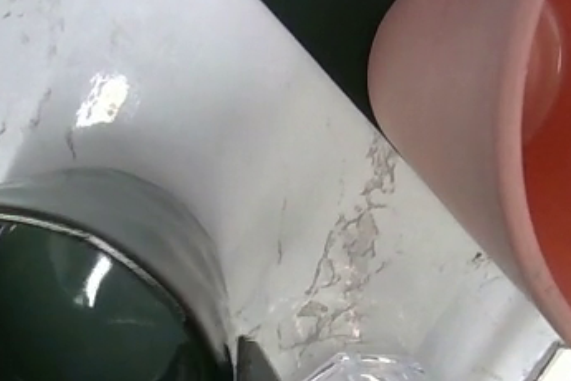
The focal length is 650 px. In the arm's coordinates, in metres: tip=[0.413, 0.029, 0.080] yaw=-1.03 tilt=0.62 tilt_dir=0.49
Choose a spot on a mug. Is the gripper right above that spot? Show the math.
Mug: pixel (558, 68)
Spot straight below the gripper: (217, 358)
Offset right in the picture ≈ 0.104 m
Offset up in the picture ≈ 0.066 m
Picture right, in the arm's axes = (cos(yaw), sin(yaw)) = (cos(-1.03), sin(-1.03)) = (0.515, -0.857)
Picture up, in the arm's axes = (-sin(yaw), cos(yaw)) = (0.857, 0.515)
Move = offset right × picture right + offset up × picture up = 0.104 × (0.515, -0.857) + 0.066 × (0.857, 0.515) = (0.110, -0.055) m
Goal = tip + move = (0.413, 0.029) + (0.110, -0.055) = (0.523, -0.026) m
Distance to move = √(0.110² + (-0.055)²) = 0.123 m
Lined up (within 0.02 m)? 0.123 ≥ 0.02, so no
